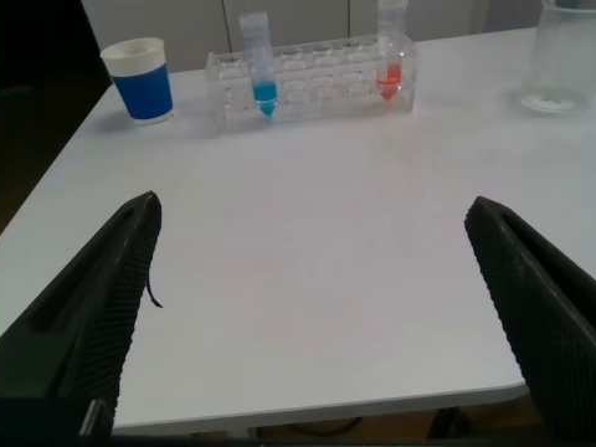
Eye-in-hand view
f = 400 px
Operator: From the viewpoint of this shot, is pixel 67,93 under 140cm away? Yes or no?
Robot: no
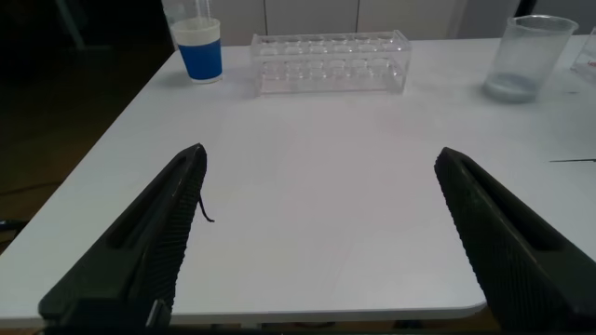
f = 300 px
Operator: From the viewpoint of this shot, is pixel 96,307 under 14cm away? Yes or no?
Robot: yes
